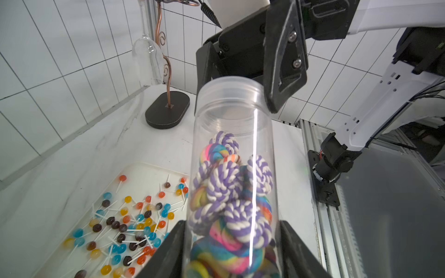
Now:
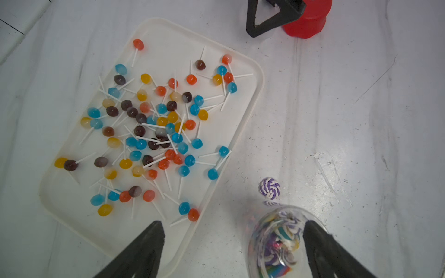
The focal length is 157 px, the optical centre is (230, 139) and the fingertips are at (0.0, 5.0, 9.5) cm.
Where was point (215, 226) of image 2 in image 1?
out of view
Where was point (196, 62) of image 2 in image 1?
[164, 184]
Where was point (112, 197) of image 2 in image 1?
out of view
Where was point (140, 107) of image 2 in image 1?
[122, 220]
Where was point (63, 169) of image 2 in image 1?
out of view
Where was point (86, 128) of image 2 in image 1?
[68, 248]
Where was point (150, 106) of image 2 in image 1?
[130, 217]
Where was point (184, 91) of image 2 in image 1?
[157, 202]
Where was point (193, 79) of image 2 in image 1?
[163, 194]
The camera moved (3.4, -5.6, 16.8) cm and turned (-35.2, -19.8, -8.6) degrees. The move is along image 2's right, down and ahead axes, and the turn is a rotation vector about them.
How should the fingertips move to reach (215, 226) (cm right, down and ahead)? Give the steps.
Same point in image 1: out of view, so can't triangulate
Depth by eye ≈ 20.5 cm
Right of the camera ≈ -1.9 cm
Down from the camera ≈ 10.6 cm
From the fingertips = (right, down, depth) − fingertips = (-1.9, 10.6, 20.5) − (0.0, 5.0, 9.5) = (-1.9, 5.6, 11.0) cm
Between the fingers? no
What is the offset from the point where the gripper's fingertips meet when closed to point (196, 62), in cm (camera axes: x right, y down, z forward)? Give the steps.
Same point in image 1: (164, 184)
Lens distortion: small
Without the rotation = (164, 184) rotated by (35.2, 19.8, 8.6) degrees = (224, 78)
Parallax in x = 224 − 196 = 28 px
Pixels from centre = 224 − 230 = -6 px
Depth = (focal length × move right − pixels from centre × move ahead) ÷ parallax = (157 × 3.4 − (-6) × 16.8) ÷ 28 = (533.8 − (-100.8)) ÷ 28 = 634.6 ÷ 28 = 22.7 cm
Right of the camera ≈ -5.0 cm
Down from the camera ≈ -10.5 cm
From the fingertips = (right, down, depth) − fingertips = (-5.0, -10.5, 22.7) − (0.0, 5.0, 9.5) = (-5.0, -15.5, 13.2) cm
Between the fingers? no
